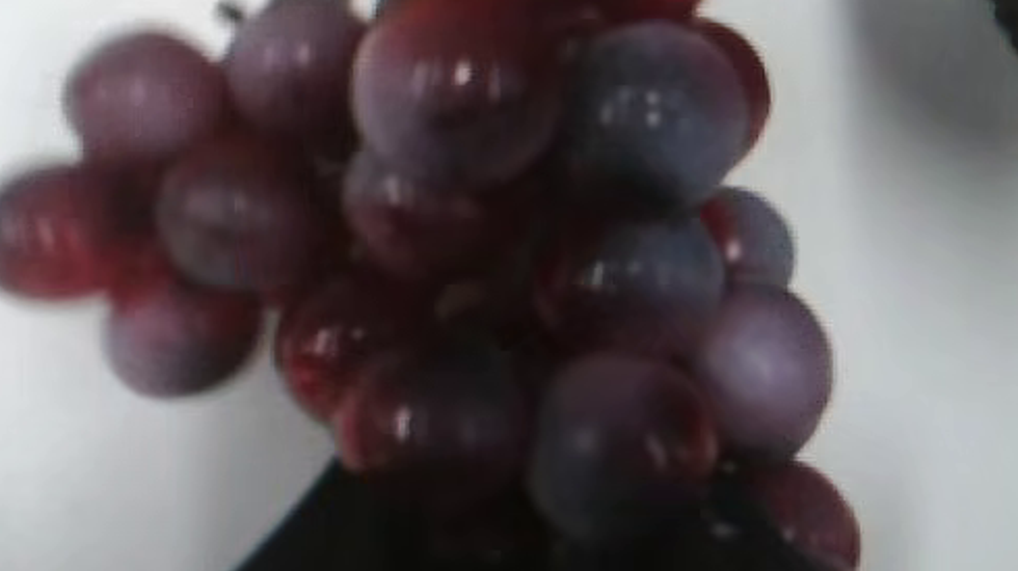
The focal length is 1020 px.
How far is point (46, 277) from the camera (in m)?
0.109
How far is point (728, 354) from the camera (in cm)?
10.1
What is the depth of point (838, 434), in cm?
16.7
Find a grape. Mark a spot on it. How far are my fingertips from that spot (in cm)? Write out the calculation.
Where the fingertips would meet: pixel (524, 519), depth ~ 12.0 cm
Grape: pixel (761, 364), depth ~ 10.1 cm
Ahead = object depth - fingertip depth = 10.1 - 12.0 = -1.9 cm
Right of the fingertips ~ 2.3 cm
Down from the fingertips ~ -2.1 cm
Straight-line distance = sqrt(ahead**2 + right**2 + down**2) = sqrt((-1.9)**2 + 2.3**2 + (-2.1)**2) = 3.6 cm
